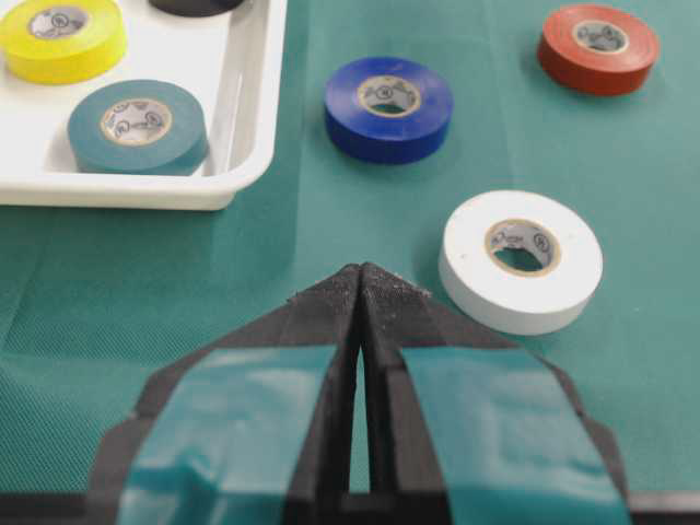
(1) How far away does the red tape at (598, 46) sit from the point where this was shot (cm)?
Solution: roughly 41.0 centimetres
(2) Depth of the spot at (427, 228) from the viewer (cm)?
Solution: roughly 33.0 centimetres
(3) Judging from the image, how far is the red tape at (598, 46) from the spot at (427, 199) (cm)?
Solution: roughly 16.2 centimetres
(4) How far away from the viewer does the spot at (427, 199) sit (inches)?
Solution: roughly 13.5 inches
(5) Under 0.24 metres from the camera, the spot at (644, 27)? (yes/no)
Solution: no
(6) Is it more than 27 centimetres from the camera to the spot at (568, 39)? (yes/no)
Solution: yes
